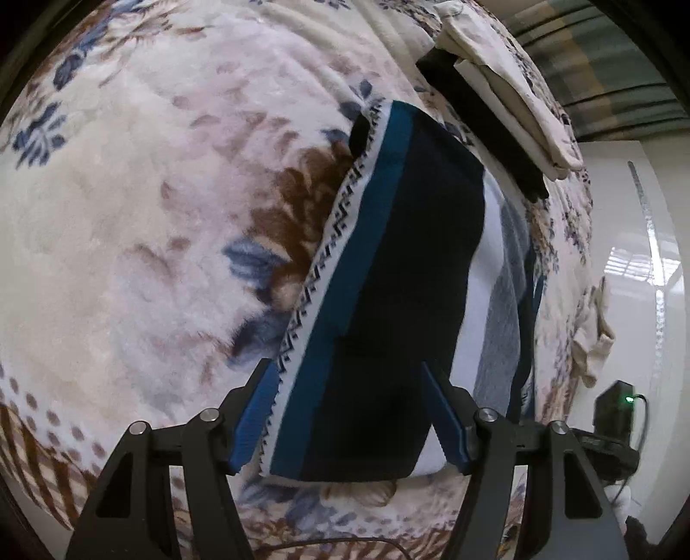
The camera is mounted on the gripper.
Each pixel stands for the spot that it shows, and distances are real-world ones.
The distance from the spot at pixel (x=211, y=282) to the spot at pixel (x=301, y=188) is 9 cm.
Looking at the spot at pixel (x=301, y=188) and the spot at pixel (x=120, y=249), the one further back is the spot at pixel (x=301, y=188).
Of the spot at pixel (x=553, y=340) and the spot at pixel (x=216, y=104), the more distant from the viewpoint is the spot at pixel (x=553, y=340).
Taking depth into account, the spot at pixel (x=120, y=249) and the spot at pixel (x=385, y=434) are 20 cm apart.
The estimated depth of the spot at pixel (x=221, y=90) from the camera is 14 cm.
